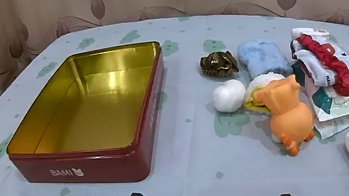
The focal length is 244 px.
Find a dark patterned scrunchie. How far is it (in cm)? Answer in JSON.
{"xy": [218, 64], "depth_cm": 36.9}
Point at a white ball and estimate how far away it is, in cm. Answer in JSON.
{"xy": [229, 101], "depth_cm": 29.9}
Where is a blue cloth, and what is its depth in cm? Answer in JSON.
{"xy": [262, 58], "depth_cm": 36.2}
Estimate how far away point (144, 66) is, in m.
0.407
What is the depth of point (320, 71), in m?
0.277
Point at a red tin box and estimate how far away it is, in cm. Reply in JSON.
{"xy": [88, 115], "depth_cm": 32.6}
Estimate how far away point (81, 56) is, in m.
0.375
